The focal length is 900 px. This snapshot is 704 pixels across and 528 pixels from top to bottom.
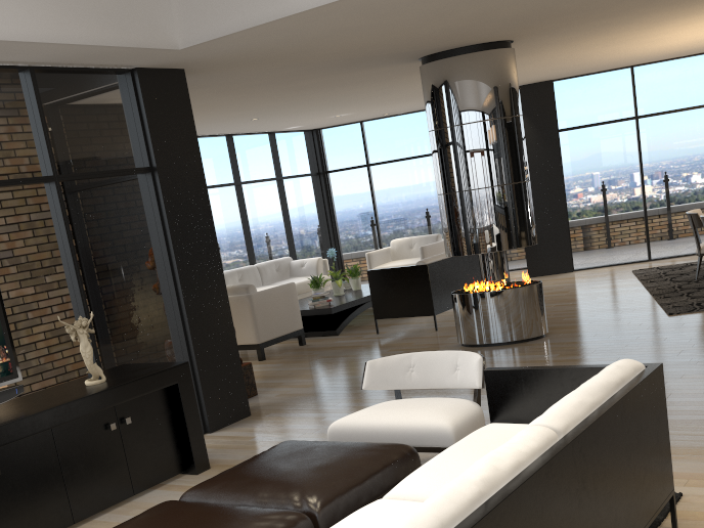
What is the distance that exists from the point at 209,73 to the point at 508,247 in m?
3.07

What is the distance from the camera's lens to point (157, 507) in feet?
12.3

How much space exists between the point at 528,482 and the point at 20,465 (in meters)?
3.33

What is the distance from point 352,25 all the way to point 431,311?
4.28 metres

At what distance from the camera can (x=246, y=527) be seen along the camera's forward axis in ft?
10.9

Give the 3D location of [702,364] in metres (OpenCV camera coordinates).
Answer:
(2.59, 0.74, 6.58)

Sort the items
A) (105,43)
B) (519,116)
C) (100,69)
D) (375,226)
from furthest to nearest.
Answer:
1. (375,226)
2. (519,116)
3. (100,69)
4. (105,43)

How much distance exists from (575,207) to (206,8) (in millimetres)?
8375

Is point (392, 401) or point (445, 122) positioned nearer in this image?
point (392, 401)

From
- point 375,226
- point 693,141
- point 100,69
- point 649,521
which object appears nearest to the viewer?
point 649,521

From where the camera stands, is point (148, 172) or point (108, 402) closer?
point (108, 402)

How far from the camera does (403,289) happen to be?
10190 millimetres

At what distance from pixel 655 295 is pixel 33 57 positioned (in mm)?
6925

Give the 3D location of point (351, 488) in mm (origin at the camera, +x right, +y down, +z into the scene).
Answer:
(-3, 948, 3747)

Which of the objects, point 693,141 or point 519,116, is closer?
point 519,116

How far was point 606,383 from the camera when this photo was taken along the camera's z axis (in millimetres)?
3344

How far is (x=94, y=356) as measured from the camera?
618cm

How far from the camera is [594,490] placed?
9.76 feet

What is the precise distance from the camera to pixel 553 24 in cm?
787

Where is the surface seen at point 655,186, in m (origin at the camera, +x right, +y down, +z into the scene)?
(4.34, -1.09, 13.06)

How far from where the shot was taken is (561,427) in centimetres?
293

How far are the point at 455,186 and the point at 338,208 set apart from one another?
6.88m

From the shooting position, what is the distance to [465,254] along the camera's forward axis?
8597mm
